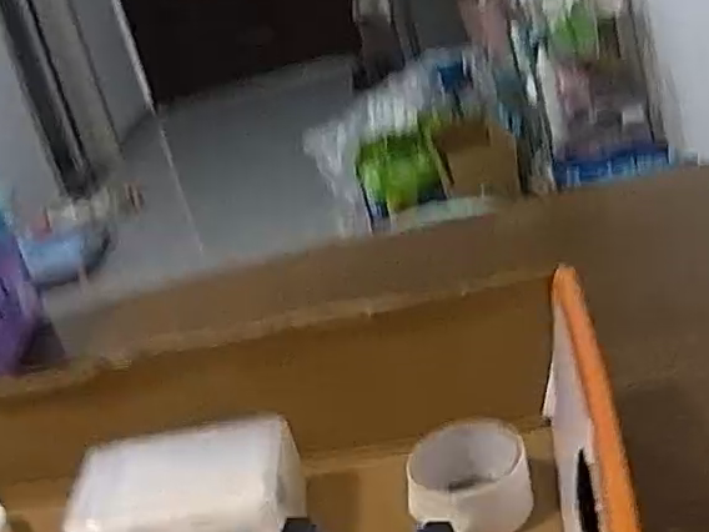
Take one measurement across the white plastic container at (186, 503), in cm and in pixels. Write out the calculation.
Physical size ≈ 9.2 cm
Opposite edges: (64, 523), (303, 484)
Size in the image = √((303 − 64)² + (523 − 484)²) = 242 px
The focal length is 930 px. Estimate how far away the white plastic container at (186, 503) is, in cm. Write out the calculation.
Depth = focal length × physical size ÷ size in the image = 930 × 9.2 ÷ 242 = 35.4 cm
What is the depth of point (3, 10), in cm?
336.6
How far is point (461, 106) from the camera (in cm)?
264.6
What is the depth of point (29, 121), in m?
3.375
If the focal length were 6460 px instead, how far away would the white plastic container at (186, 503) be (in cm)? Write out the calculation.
Depth = focal length × physical size ÷ size in the image = 6460 × 9.2 ÷ 242 = 245.6 cm
